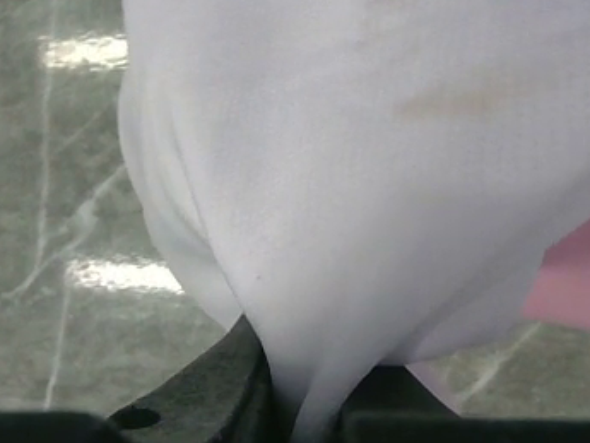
(1) Which lies at the greater depth: the point at column 41, row 0 or the point at column 236, row 390?
Solution: The point at column 41, row 0 is farther.
(2) Which lies at the greater depth: the point at column 17, row 189 or the point at column 572, row 267?
Solution: The point at column 17, row 189 is farther.
(3) Find the distance between the point at column 147, row 383 and the camera.
Solution: 38.5 centimeters from the camera.
(4) Distance from camera to the point at column 84, row 26: does it exceed 10 centimeters?
Solution: Yes.
(5) Work out how far the point at column 110, row 267 is from the camera's viewpoint.
Solution: The depth is 37.1 centimeters.
(6) Roughly how far is the point at column 147, row 383 from the point at column 110, row 267 in the actual scene?
Solution: I get 7.0 centimeters.
(7) Estimate the distance that separates the point at column 17, row 189 and the point at column 236, row 390.
Solution: Around 32.8 centimeters, point to point.
